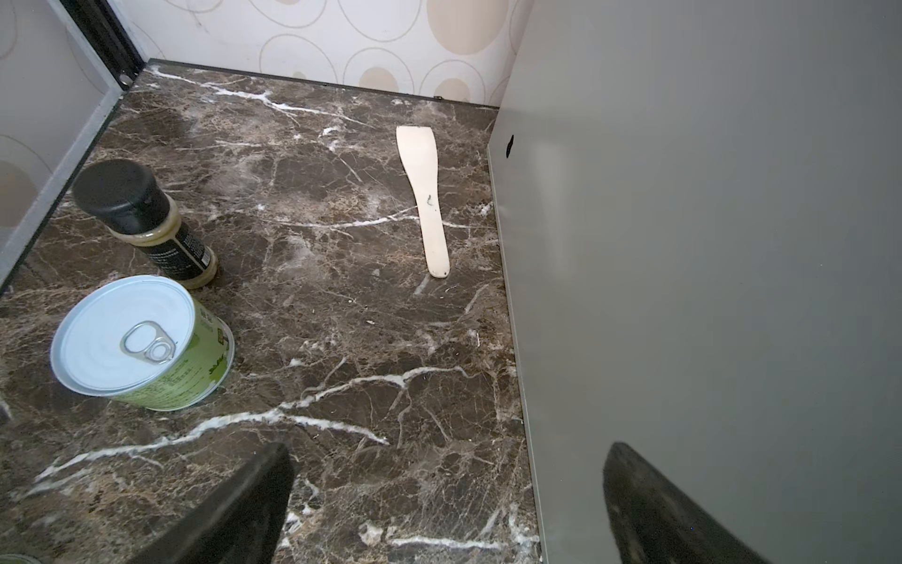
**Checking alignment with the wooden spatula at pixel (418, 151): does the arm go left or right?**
Left

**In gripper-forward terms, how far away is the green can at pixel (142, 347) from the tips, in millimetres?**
Around 104 millimetres

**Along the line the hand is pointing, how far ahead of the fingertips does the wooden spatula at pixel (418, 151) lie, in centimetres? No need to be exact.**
Around 37 centimetres

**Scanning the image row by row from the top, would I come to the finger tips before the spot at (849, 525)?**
Yes

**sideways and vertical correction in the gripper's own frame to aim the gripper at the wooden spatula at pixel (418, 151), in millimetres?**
31 millimetres left / 47 millimetres up

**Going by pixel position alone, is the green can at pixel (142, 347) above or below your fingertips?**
Above

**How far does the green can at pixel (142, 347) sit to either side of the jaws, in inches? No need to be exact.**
8 inches left

